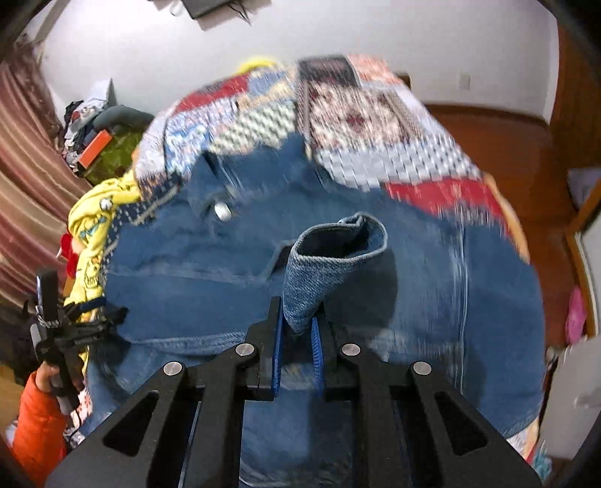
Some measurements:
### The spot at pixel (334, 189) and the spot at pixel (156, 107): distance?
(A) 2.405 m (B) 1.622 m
B

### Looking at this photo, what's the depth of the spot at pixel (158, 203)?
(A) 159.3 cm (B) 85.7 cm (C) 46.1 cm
C

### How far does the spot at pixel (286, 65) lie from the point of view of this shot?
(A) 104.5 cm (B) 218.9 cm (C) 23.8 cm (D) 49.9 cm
D

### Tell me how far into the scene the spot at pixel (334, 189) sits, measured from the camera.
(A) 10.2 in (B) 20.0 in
A

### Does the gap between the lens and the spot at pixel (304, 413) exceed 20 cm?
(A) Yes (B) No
B

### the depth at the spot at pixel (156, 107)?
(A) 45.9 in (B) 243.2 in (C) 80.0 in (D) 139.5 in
A

